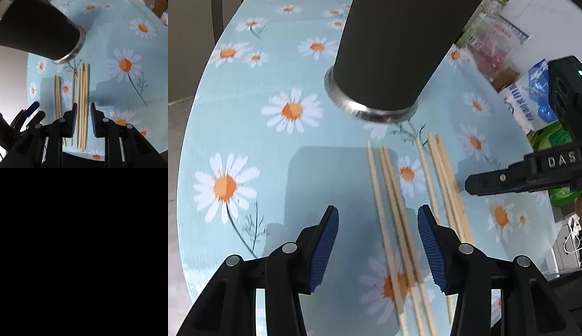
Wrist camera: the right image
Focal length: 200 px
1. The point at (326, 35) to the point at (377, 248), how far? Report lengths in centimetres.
31.7 cm
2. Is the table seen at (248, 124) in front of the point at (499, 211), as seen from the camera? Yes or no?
yes
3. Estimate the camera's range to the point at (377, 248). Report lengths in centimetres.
15.1 cm
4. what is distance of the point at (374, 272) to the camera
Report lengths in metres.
0.141 m
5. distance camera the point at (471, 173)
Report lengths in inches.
8.8 in
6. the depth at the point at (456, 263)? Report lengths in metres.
0.074 m
